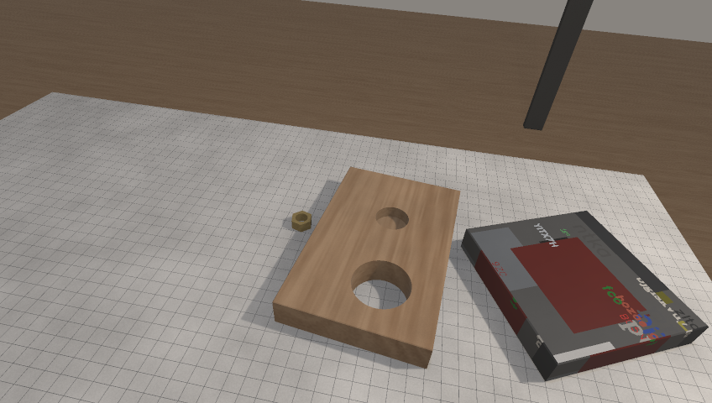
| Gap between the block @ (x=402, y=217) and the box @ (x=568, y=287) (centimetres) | 0.9 centimeters |
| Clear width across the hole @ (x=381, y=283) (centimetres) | 4.2 centimeters |
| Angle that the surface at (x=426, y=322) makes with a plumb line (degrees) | 90° |
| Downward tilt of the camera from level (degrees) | 40° |
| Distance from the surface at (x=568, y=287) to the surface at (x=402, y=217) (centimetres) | 13.2 centimeters |
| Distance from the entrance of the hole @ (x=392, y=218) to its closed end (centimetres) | 1.0 centimeters |
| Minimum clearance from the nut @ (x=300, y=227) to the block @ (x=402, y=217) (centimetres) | 1.1 centimeters |
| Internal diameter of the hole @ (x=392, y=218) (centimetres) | 2.7 centimeters |
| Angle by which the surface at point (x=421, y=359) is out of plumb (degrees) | 0° |
